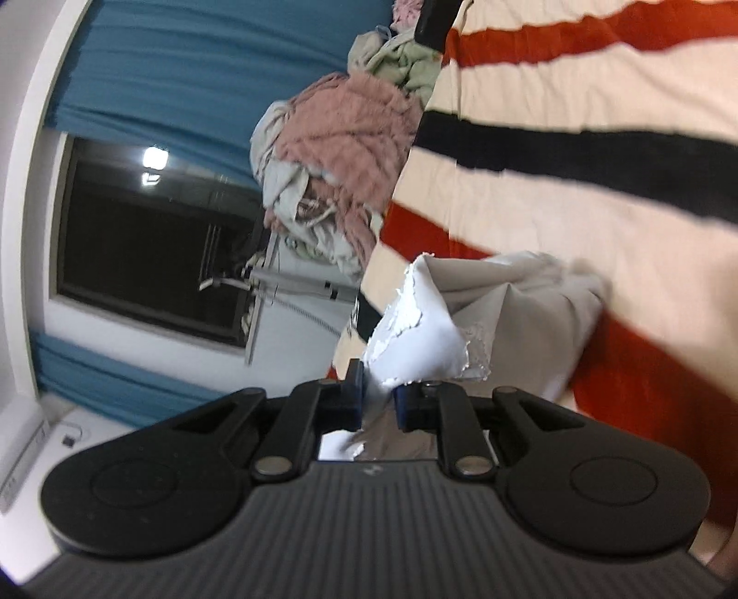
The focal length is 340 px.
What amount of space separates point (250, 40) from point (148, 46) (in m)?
0.604

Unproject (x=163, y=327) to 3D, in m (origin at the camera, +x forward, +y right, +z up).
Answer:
(1.827, -1.318, -0.257)

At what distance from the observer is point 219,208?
1.785m

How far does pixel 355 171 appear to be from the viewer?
3.661ft

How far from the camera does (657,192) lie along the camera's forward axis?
21.0 centimetres

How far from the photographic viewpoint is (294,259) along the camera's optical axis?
172.0 cm

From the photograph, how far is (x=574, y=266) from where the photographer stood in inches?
11.58

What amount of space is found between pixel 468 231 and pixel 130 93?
1.876m

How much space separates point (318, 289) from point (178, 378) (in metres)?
1.160

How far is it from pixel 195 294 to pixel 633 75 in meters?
2.146

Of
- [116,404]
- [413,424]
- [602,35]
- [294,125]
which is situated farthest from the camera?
[116,404]

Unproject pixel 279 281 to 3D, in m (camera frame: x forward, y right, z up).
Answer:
(1.510, -0.433, 0.022)

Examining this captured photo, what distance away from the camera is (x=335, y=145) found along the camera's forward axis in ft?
3.654

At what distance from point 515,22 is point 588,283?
48.8 cm

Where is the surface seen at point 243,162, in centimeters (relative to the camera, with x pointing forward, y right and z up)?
(154.5, -65.8, 62.1)

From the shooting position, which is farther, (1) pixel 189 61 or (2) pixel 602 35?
(1) pixel 189 61

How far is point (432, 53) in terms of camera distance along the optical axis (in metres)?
1.027

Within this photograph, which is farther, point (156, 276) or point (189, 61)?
point (156, 276)

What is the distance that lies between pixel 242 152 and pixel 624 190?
1676mm

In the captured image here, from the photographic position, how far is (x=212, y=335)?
76.13 inches

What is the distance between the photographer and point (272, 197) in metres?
1.314

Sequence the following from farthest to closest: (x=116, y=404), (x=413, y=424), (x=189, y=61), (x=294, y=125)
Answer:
(x=116, y=404) > (x=189, y=61) > (x=294, y=125) > (x=413, y=424)

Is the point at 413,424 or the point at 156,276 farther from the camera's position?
the point at 156,276
